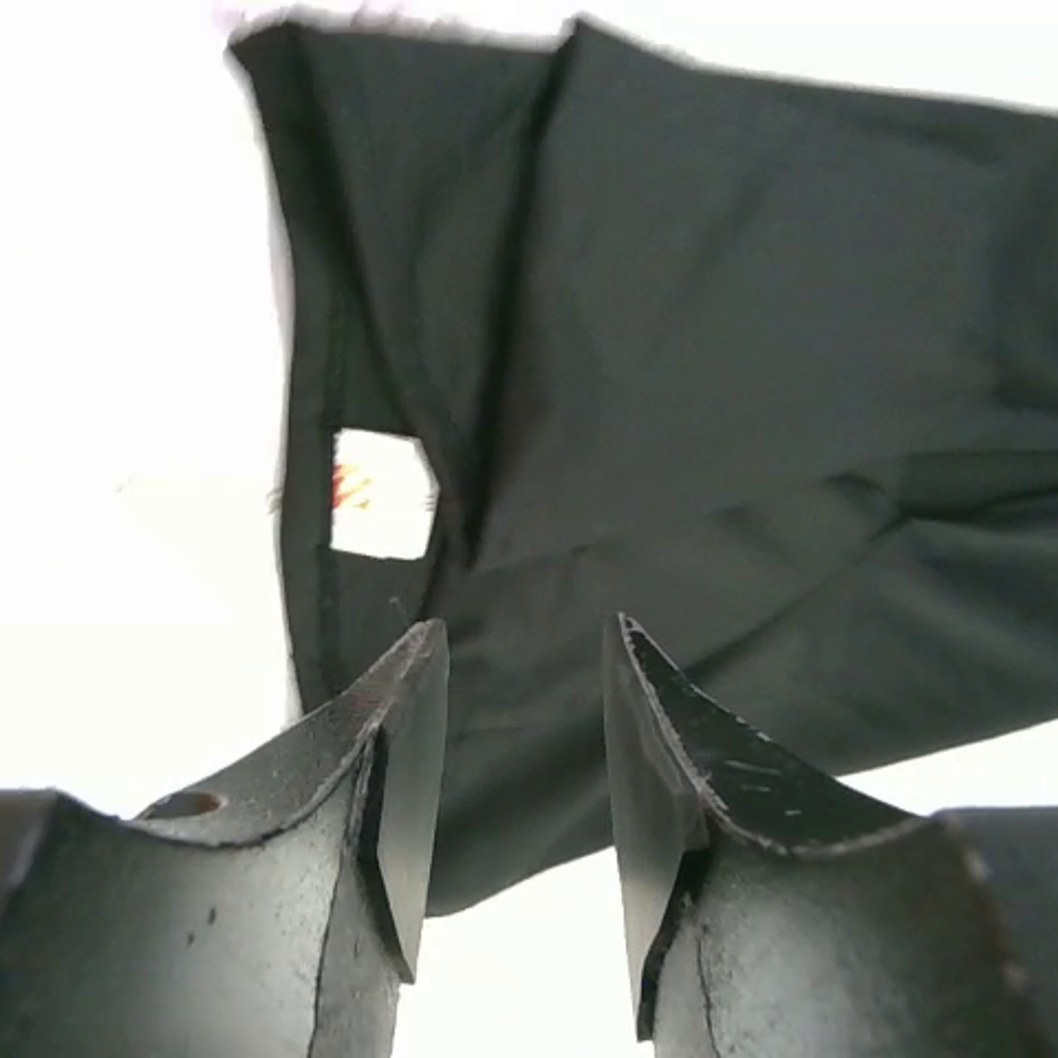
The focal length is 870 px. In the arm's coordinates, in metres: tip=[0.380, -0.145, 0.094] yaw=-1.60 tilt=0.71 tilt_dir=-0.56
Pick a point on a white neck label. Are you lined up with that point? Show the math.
White neck label: at (382, 492)
Spot straight below the gripper: (400, 526)
Offset right in the picture ≈ -0.003 m
Offset up in the picture ≈ 0.009 m
Picture right, in the arm's axes = (cos(yaw), sin(yaw)) = (cos(-1.60), sin(-1.60)) = (-0.029, -1.000)
Picture up, in the arm's axes = (-sin(yaw), cos(yaw)) = (1.000, -0.029)
Move = offset right · picture right + offset up · picture up = -0.003 · (-0.029, -1.000) + 0.009 · (1.000, -0.029) = (0.009, 0.003) m
Goal = tip + move = (0.380, -0.145) + (0.009, 0.003) = (0.389, -0.142) m
Length of the move = √(0.009² + 0.003²) = 0.009 m
Lined up (within 0.02 m)? 0.009 < 0.02, so yes
